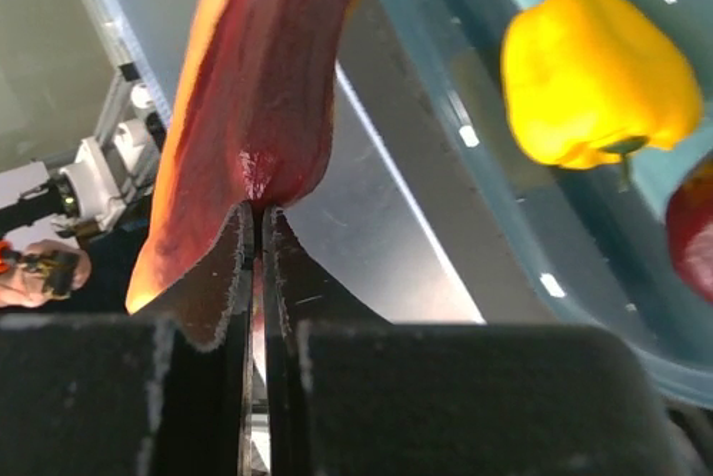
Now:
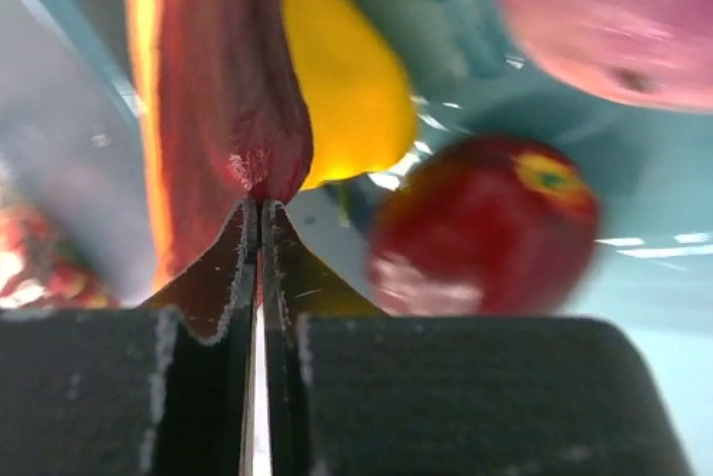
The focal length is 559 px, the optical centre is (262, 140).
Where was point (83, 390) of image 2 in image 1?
on the gripper
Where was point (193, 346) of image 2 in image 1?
on the gripper
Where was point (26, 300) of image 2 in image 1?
hidden
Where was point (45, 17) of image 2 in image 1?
hidden
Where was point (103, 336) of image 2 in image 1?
on the gripper
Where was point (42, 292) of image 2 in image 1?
hidden
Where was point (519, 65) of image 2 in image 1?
out of view
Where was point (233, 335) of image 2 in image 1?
on the gripper
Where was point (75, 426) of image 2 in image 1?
on the gripper
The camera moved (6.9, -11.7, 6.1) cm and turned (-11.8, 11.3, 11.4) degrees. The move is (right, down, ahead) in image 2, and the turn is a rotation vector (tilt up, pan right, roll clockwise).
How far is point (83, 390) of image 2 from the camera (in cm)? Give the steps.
In image 1: it moves with the camera, so can't triangulate
Depth by eye ≈ 3.1 cm
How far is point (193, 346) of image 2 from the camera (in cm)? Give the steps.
In image 1: it moves with the camera, so can't triangulate
Depth by eye ≈ 4.0 cm
